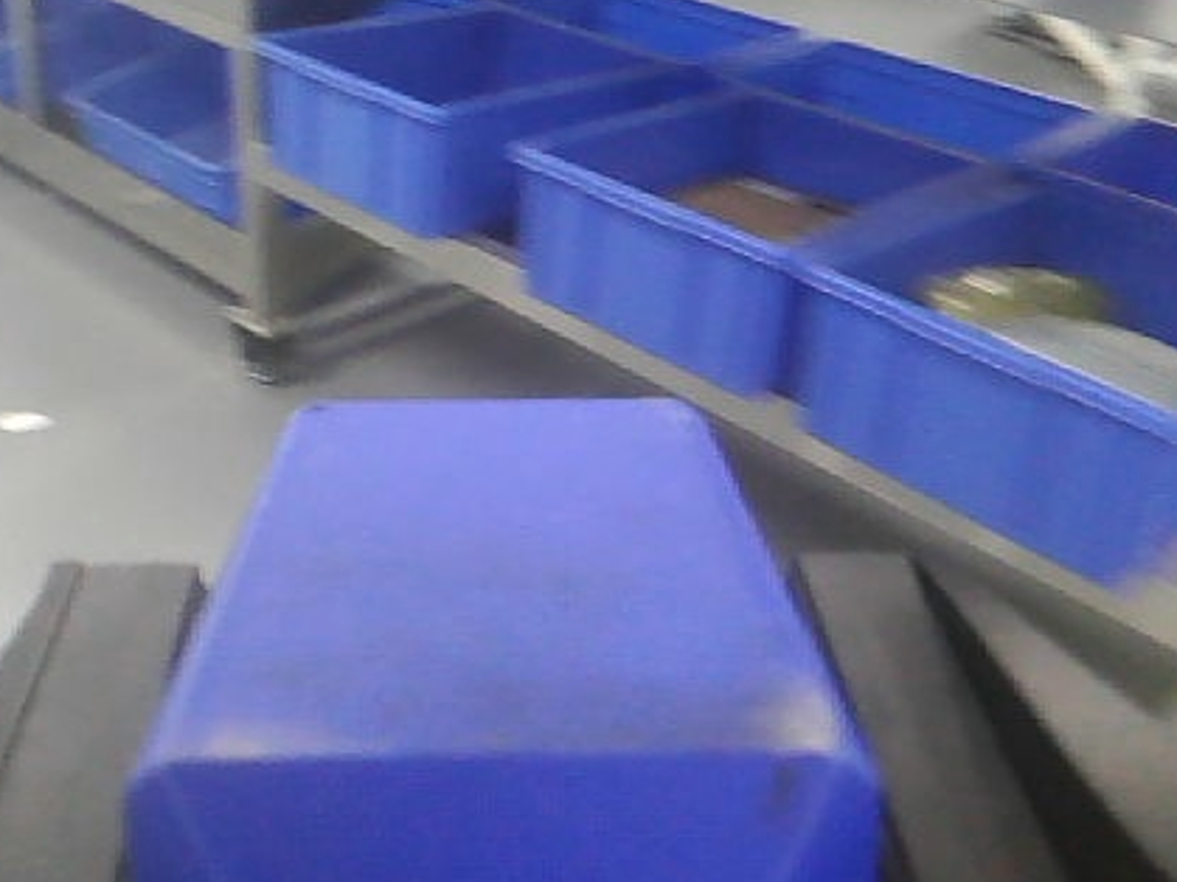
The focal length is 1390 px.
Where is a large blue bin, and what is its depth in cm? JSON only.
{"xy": [507, 728], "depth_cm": 8.2}
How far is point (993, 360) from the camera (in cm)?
117.7
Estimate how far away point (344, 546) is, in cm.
10.4
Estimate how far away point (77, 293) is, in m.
2.292
